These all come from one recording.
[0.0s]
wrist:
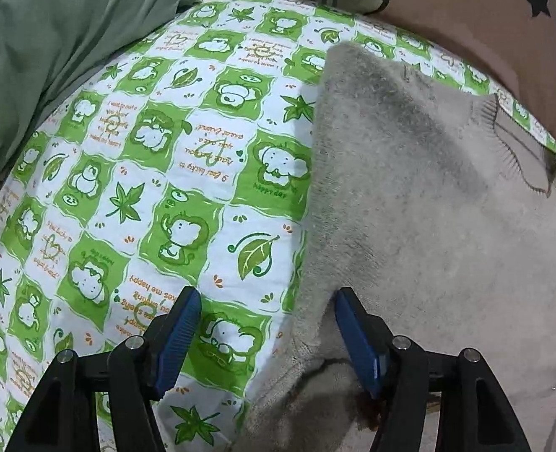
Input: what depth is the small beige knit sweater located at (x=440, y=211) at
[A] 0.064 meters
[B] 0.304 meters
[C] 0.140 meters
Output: C
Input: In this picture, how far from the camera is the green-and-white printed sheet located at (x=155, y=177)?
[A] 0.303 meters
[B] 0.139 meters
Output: B
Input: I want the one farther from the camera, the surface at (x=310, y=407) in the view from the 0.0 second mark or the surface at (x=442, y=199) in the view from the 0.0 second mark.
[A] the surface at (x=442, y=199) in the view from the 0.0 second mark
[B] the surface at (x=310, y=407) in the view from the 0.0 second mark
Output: A
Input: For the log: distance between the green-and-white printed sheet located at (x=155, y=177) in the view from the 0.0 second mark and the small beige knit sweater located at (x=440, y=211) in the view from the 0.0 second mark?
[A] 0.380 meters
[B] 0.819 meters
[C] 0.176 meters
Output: C
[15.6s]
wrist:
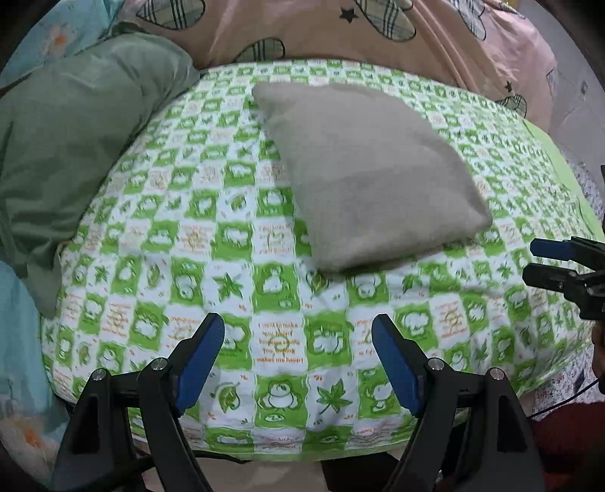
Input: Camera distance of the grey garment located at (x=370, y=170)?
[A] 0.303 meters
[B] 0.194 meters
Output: B
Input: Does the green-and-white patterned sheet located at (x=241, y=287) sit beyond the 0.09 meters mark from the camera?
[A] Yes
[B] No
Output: A
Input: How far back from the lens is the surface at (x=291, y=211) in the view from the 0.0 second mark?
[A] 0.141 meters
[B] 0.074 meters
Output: A
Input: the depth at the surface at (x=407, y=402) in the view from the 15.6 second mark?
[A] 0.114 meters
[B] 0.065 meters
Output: B
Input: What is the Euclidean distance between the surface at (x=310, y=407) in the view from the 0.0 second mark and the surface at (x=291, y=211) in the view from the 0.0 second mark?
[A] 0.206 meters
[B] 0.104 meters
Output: B
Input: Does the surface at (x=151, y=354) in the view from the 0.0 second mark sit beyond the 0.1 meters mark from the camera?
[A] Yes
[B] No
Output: B
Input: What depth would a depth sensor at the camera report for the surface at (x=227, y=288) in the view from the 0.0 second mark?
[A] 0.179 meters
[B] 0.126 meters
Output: B
